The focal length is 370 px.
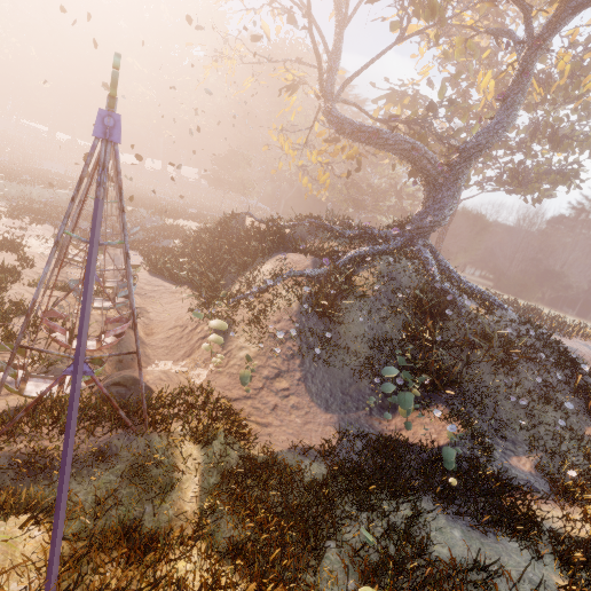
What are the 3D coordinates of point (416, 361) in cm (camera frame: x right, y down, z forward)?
(427, 237, 1335)

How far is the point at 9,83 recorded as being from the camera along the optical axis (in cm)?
6396

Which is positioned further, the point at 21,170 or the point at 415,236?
the point at 21,170

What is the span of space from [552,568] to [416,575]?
3292 millimetres

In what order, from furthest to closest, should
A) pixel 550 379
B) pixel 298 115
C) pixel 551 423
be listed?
pixel 298 115 → pixel 550 379 → pixel 551 423

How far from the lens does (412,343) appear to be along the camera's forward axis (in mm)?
14630

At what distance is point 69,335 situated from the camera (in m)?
10.0

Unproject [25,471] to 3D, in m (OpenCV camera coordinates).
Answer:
(-4.78, 3.12, 6.05)

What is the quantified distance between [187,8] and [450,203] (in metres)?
71.4

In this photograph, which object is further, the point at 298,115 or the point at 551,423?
the point at 298,115

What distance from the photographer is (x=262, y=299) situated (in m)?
15.4

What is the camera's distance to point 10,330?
31.1ft

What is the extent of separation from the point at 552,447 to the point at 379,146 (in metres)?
15.5

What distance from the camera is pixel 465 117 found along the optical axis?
88.1 ft

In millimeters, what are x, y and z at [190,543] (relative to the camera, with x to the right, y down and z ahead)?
(-1813, 4287, 6061)

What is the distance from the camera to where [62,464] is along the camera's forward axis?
4658 millimetres

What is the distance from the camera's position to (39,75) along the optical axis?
65.9 metres

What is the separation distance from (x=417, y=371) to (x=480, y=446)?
2943 mm

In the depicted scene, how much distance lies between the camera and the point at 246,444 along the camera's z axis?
28.8 feet

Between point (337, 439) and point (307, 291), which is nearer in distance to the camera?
point (337, 439)

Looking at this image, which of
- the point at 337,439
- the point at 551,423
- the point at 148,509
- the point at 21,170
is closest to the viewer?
the point at 148,509

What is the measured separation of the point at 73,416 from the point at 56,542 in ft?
5.15

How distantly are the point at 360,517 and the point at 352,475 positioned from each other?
110cm
